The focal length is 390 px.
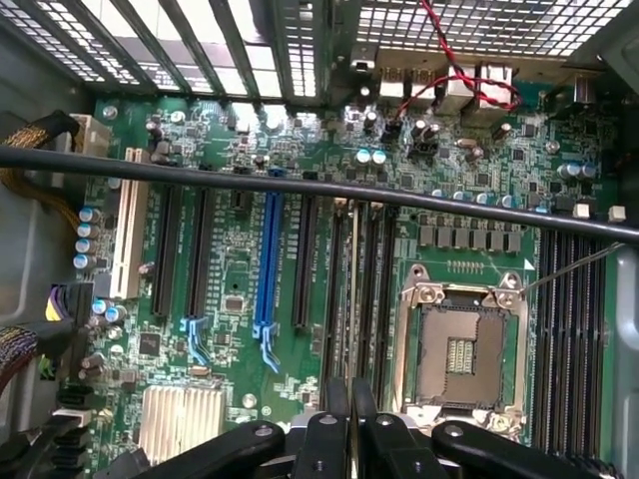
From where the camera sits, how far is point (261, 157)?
0.234 metres

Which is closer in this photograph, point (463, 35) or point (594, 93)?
point (463, 35)

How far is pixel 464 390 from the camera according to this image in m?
0.226

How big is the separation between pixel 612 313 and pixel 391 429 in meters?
0.200

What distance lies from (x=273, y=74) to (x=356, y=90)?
0.189 ft

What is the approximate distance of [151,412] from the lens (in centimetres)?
22.0

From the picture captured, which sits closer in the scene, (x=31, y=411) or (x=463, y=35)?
(x=463, y=35)

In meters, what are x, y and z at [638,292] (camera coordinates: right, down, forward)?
(0.184, 0.028, 0.223)

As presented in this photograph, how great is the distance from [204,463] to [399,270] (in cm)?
16.8

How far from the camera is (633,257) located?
0.743ft

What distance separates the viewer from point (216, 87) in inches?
8.88

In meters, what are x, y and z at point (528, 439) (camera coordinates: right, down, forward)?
(0.122, 0.114, 0.227)

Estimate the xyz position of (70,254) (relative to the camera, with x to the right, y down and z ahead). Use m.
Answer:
(-0.147, 0.006, 0.230)

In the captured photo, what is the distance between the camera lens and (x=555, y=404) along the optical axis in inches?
8.84

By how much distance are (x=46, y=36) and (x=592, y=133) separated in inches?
11.89

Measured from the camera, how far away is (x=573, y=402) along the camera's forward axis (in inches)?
8.84

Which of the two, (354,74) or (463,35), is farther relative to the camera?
(354,74)

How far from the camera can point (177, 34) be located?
177 millimetres

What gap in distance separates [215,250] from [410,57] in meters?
0.155

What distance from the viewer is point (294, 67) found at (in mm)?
195

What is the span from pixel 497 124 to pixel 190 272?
0.203 m
